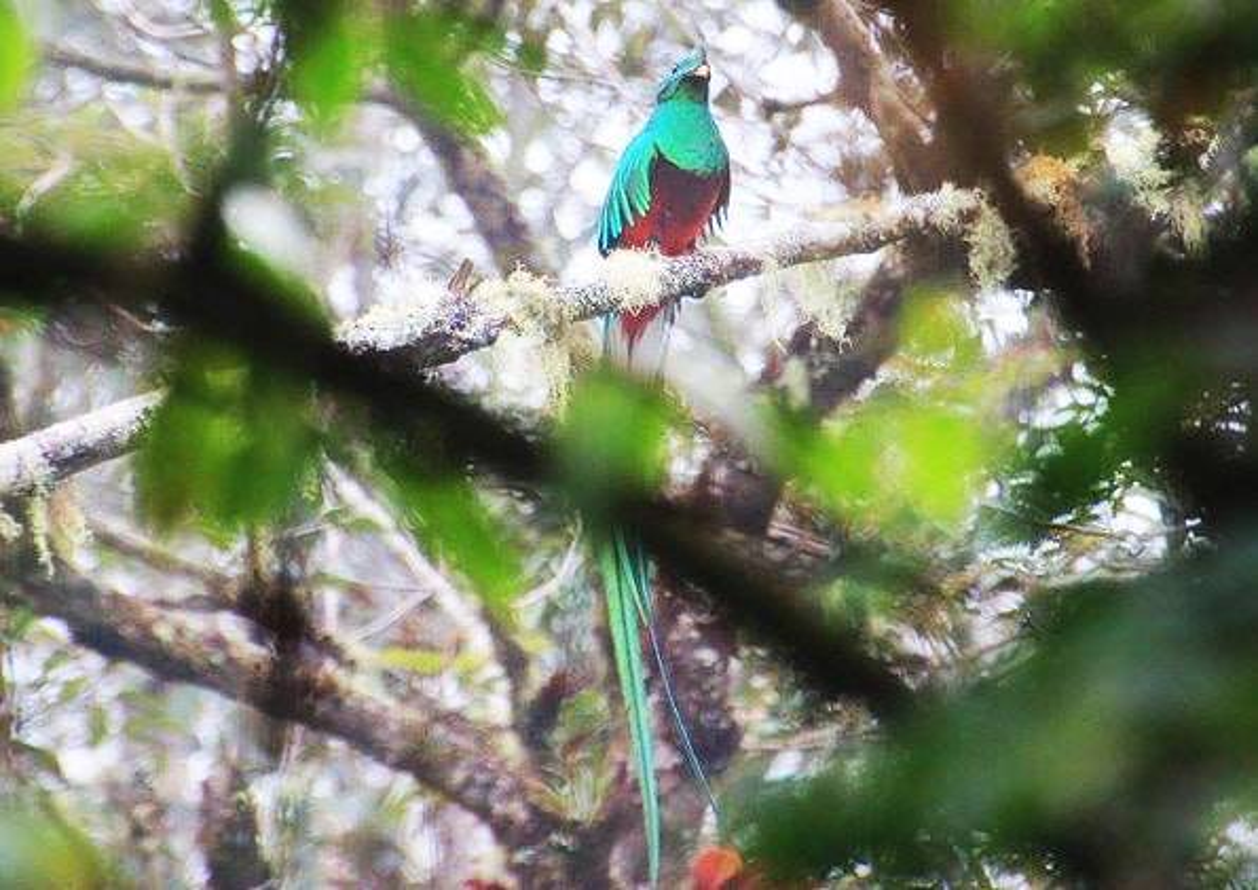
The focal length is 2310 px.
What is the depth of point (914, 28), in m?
1.161
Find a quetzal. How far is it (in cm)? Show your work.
Location: (656, 220)
Endpoints: (656, 880), (688, 56)
Apparent size = √((688 − 656)² + (880 − 56)²) = 825 px
Real size ≈ 92.0 cm
Depth = focal length × real size / apparent size = 2310 × 92.0 / 825 = 257.6 cm
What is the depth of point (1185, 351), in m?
1.190
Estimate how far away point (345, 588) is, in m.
2.489
